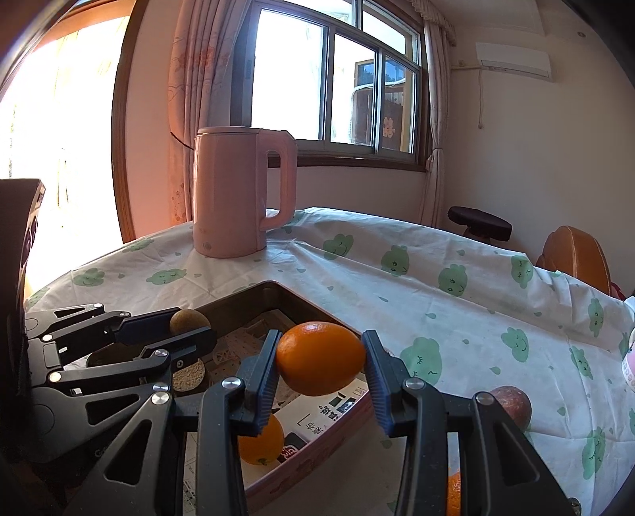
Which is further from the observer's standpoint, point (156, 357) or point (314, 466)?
point (314, 466)

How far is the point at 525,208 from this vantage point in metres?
1.589

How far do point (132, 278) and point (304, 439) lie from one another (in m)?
0.339

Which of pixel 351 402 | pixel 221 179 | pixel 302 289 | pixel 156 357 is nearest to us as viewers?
pixel 156 357

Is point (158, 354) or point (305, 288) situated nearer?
point (158, 354)

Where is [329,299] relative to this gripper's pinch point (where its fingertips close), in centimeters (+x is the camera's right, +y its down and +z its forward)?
(1.0, -0.5, 16.2)

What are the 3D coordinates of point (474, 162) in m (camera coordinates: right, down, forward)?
(1.498, -1.075, 1.836)

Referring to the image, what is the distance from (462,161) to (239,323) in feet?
8.292

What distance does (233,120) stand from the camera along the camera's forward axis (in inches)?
35.19

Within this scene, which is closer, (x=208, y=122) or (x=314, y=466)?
(x=314, y=466)

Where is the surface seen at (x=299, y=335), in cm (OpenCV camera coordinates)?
(-0.9, 2.6, 9.9)

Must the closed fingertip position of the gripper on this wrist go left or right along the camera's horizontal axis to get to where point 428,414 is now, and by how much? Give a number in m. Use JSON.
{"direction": "right", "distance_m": 0.030}

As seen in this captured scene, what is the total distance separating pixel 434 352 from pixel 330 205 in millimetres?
1356

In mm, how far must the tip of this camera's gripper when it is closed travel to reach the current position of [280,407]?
79

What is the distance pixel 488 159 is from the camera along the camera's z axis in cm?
172.4

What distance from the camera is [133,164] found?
2.273ft

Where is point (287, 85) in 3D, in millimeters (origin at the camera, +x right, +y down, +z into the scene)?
(-184, -1037, 1046)

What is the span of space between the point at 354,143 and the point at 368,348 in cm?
170.8

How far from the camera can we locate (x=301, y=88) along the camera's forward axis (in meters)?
1.105

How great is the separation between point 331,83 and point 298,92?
23.6 cm

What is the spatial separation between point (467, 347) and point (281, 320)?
0.200m

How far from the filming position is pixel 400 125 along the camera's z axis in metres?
1.791

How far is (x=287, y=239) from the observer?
432mm

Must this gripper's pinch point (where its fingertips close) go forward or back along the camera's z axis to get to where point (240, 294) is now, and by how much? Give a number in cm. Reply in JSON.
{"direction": "forward", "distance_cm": 8.9}

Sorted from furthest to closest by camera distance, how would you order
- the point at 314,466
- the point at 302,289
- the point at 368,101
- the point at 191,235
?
the point at 368,101 → the point at 191,235 → the point at 302,289 → the point at 314,466

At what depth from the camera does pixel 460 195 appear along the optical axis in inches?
80.85

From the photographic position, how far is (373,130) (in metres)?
1.574
